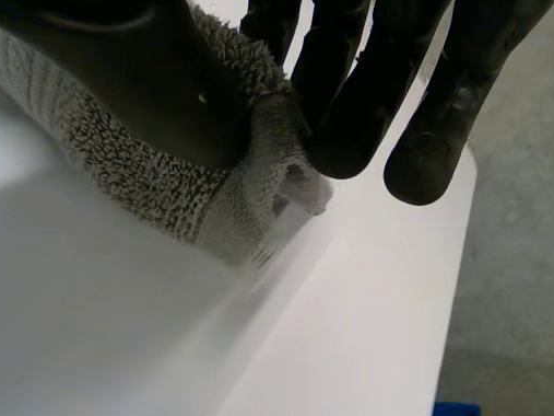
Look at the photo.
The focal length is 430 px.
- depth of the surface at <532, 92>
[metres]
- Approx. 0.568 m.
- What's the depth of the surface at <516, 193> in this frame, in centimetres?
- Approx. 64.4 cm.
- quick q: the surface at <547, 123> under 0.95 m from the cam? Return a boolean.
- True
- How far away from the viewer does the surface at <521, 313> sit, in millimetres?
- Approx. 747 mm.
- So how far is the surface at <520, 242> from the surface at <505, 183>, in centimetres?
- Approx. 11.0 cm.
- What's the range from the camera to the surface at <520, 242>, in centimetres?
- Approx. 68.1 cm.
